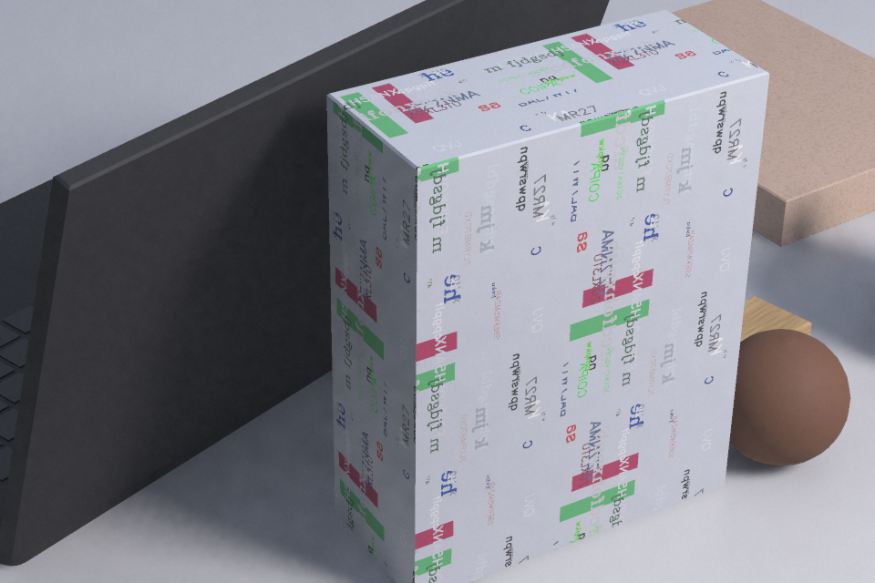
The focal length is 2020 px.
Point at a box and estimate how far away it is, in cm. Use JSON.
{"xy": [538, 291], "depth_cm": 72.5}
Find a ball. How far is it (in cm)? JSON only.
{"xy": [787, 398], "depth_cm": 81.1}
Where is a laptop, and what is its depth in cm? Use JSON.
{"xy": [192, 272], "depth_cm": 74.5}
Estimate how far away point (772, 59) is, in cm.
111.6
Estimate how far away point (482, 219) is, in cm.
69.5
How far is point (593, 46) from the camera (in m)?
0.751
